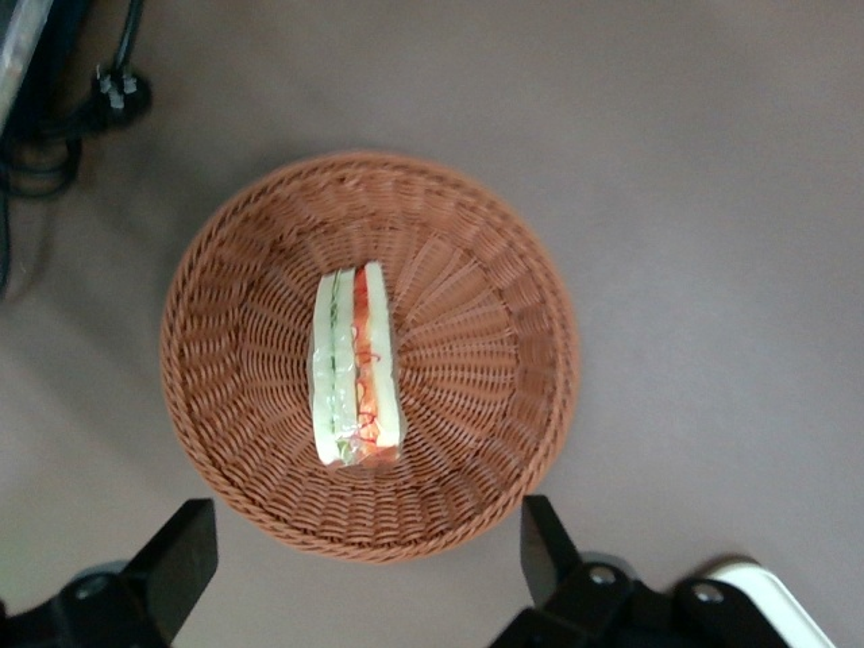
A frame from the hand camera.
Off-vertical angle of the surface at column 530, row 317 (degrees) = 30
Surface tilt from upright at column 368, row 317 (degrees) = 42
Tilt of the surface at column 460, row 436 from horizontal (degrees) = 7
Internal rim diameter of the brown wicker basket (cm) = 27
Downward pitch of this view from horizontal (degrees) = 80
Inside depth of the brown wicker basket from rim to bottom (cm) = 4
